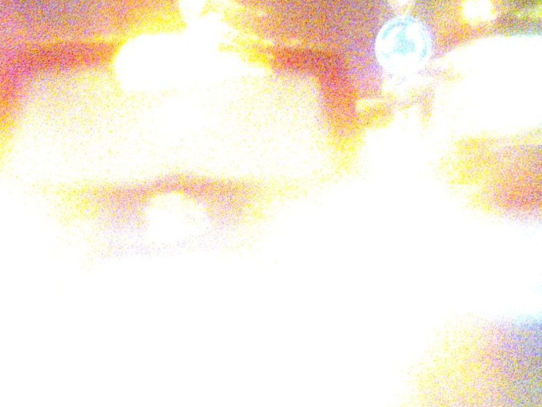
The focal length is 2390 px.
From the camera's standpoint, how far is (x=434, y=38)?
26.5 m

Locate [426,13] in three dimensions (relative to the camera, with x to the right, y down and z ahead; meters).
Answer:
(1.72, -2.09, 26.56)

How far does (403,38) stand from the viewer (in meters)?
26.5

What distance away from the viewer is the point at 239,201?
983 centimetres

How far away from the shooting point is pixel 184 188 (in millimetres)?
9856

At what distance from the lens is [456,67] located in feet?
87.1

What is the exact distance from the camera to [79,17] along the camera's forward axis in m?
9.91

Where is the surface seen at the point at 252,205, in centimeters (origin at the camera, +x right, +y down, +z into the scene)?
(-8, 1, 988)

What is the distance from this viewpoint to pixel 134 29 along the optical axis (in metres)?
9.80

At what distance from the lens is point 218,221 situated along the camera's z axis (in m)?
9.86

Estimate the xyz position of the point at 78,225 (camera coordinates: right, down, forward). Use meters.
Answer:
(-0.79, 0.09, 9.84)

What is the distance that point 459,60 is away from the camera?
26567 mm
